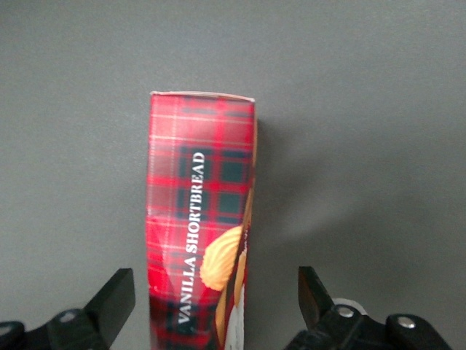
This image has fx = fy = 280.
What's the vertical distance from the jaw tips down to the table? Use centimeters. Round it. The tips are 5 cm up.
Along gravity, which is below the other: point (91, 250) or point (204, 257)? It's point (91, 250).
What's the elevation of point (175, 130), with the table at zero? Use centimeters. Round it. It's 11 cm up.
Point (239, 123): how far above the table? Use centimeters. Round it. Its height is 10 cm.
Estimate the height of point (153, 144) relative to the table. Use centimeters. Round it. It's 11 cm up.
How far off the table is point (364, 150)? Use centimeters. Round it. It's 0 cm up.
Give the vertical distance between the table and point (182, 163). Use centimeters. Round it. It's 11 cm up.
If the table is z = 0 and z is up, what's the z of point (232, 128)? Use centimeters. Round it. Its height is 10 cm.
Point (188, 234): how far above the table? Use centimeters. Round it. Its height is 11 cm.
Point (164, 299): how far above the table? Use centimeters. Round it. Its height is 11 cm.
